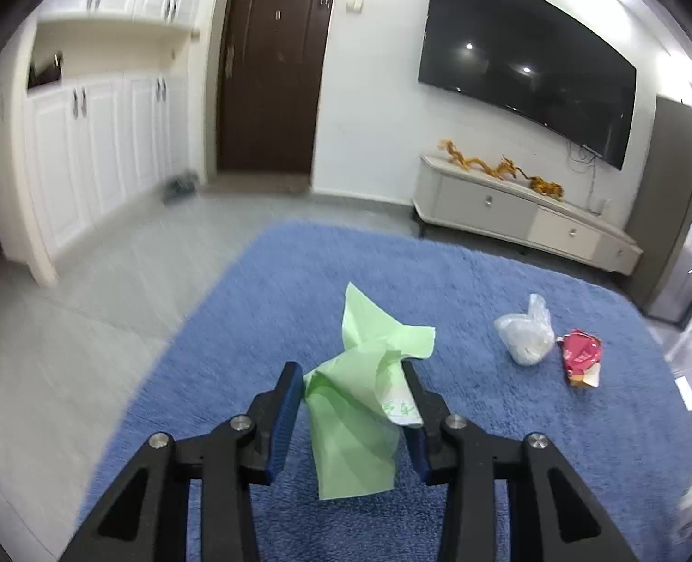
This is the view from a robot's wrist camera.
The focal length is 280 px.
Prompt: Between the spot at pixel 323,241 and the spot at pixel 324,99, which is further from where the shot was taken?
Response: the spot at pixel 324,99

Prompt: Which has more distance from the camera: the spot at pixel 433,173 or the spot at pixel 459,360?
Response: the spot at pixel 433,173

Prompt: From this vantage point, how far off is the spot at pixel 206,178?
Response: around 2.08 m

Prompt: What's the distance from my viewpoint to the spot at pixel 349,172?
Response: around 1.58 m

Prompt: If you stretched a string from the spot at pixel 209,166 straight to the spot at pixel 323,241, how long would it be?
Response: around 2.32 m

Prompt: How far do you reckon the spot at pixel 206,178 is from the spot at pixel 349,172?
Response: around 1.32 m

